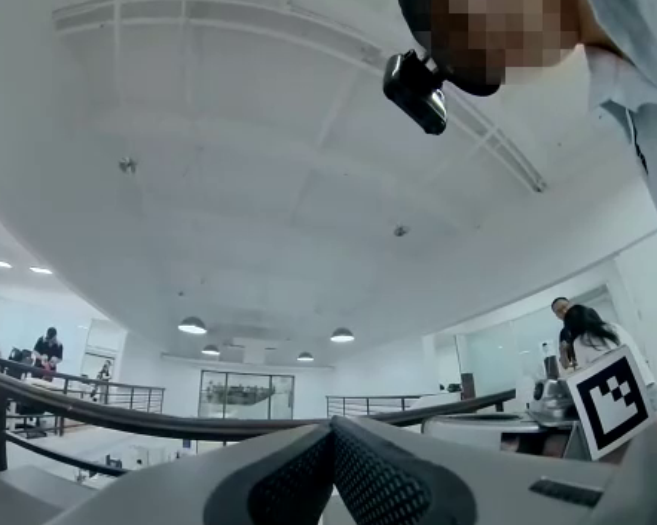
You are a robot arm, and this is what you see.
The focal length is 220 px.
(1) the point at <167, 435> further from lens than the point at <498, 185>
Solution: No.
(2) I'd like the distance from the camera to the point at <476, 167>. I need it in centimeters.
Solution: 262 cm.
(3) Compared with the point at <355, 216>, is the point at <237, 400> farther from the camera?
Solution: Yes.
